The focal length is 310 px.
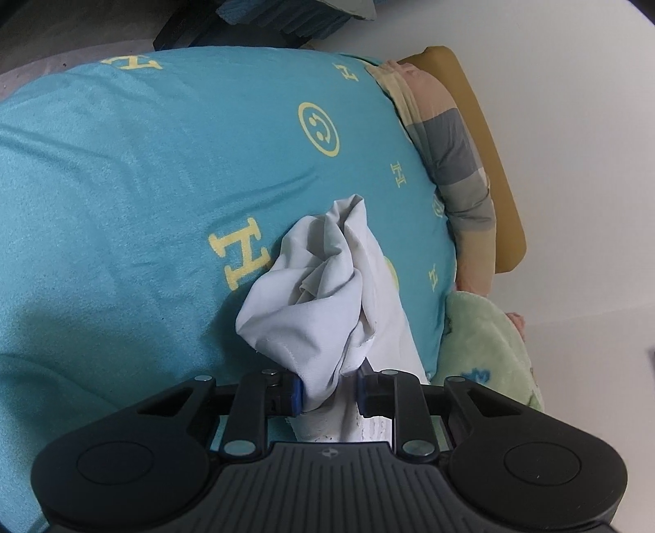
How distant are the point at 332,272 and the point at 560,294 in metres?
1.33

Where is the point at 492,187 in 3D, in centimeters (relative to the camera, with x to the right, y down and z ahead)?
(54.3, -32.8, 87.9)

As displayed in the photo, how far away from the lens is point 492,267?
75.7 cm

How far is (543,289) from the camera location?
42.47 inches

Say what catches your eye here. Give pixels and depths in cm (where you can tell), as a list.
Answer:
- light green plush blanket (487, 345): 47.4 cm
- striped pillow (450, 152): 60.2 cm
- teal bedspread (123, 185): 14.4 cm
- white garment (324, 304)

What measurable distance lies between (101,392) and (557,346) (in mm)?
1415

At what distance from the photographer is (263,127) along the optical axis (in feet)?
0.82

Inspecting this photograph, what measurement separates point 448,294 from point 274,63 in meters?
0.49

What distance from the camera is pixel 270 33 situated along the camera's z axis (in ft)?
2.45

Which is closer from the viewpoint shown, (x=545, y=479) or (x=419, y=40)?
(x=545, y=479)

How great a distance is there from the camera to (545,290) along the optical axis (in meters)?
1.08

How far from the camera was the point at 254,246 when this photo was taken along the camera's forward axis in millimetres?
219

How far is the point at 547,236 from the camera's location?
37.99 inches

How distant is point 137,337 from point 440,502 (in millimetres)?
161

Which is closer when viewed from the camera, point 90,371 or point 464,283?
point 90,371

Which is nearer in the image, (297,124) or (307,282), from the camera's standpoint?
(307,282)

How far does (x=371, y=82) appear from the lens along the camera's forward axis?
494 mm

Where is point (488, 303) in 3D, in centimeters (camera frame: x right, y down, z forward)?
(29.7, 3.3, 51.9)
